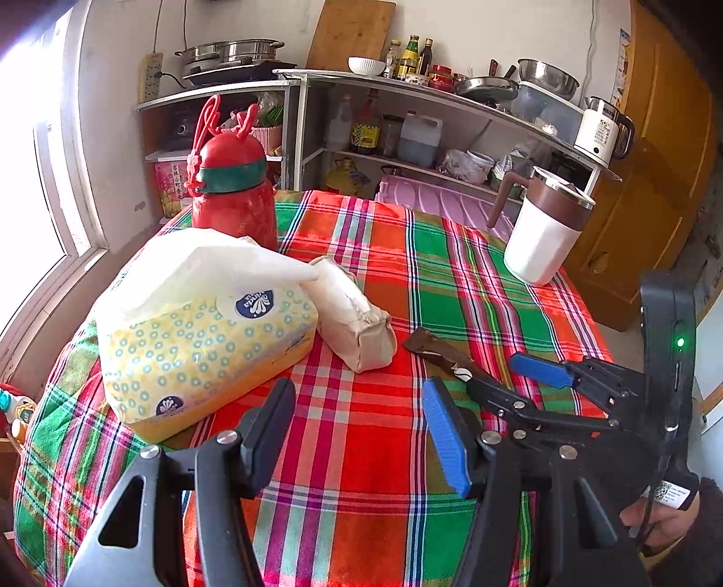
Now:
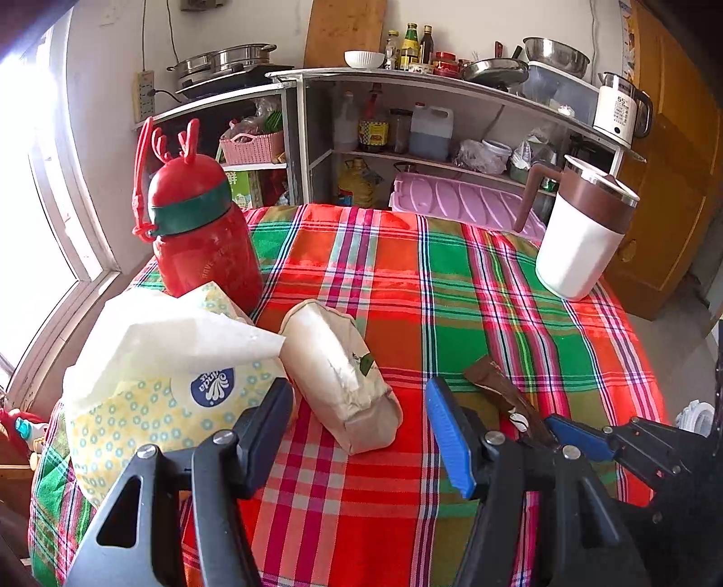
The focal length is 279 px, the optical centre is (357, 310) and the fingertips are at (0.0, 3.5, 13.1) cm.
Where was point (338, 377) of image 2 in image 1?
[353, 303]
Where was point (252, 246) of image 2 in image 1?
[275, 214]
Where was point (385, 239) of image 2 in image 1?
[378, 224]
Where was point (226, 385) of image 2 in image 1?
[267, 303]
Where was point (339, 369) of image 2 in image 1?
[353, 298]
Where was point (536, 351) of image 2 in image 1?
[501, 317]
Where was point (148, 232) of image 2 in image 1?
[196, 188]
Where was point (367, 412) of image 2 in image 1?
[375, 329]
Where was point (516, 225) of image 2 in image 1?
[488, 223]
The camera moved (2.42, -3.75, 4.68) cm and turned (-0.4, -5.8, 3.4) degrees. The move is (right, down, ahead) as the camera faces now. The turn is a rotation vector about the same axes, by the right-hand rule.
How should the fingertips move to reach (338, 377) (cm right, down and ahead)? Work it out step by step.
Match in image 1: (353, 303)
Lens distortion: small
Without the rotation = (353, 303) rotated by (0.4, 5.8, -3.4) degrees = (381, 300)
Parallax in y = 300 − 377 = -77 px
Pixels from centre = 300 − 310 = -10 px
Depth = (focal length × move down − pixels from centre × move ahead) ÷ parallax = (279 × (-3.75) − (-10) × 4.68) ÷ (-77) = (-1046.25 − (-46.8)) ÷ (-77) = -999.45 ÷ (-77) = 13.0 cm
Right of the camera = (x − centre x) × depth ÷ focal length = (338 − 357) × 13.0 ÷ 279 = -0.9 cm
Down from the camera = (y − centre y) × depth ÷ focal length = (377 − 310) × 13.0 ÷ 279 = 3.1 cm
From the fingertips = (right, down, depth) − fingertips = (-0.9, 3.1, 13.0) − (0.0, 3.5, 13.1) = (-0.9, -0.4, -0.1) cm
Between the fingers? yes
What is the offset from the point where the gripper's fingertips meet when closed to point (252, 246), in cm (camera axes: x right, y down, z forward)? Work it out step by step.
Match in image 1: (275, 214)
Lens distortion: small
Without the rotation = (275, 214) rotated by (0.4, 5.8, -3.4) degrees = (299, 218)
Parallax in x = 299 − 252 = 47 px
Pixels from centre = 299 − 357 = -58 px
Depth = (focal length × move right − pixels from centre × move ahead) ÷ parallax = (279 × 2.42 − (-58) × 4.68) ÷ 47 = (675.18 − (-271.44)) ÷ 47 = 946.62 ÷ 47 = 20.1 cm
Right of the camera ≈ -8.1 cm
Down from the camera ≈ -5.0 cm
From the fingertips = (right, down, depth) − fingertips = (-8.1, -5.0, 20.1) − (0.0, 3.5, 13.1) = (-8.1, -8.5, 7.0) cm
Between the fingers? no
